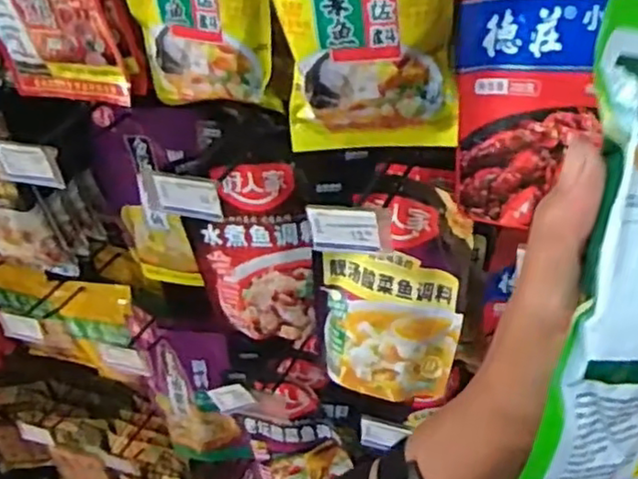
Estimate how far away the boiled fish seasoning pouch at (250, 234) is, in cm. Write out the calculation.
Edges: (222, 145), (253, 339)
True size ≈ 23.2 cm
Size in the image = √((253 − 222)² + (339 − 145)²) = 196 px
Focal length ≈ 660 px
Depth = focal length × true size / size in the image = 660 × 23.2 / 196 = 78.1 cm
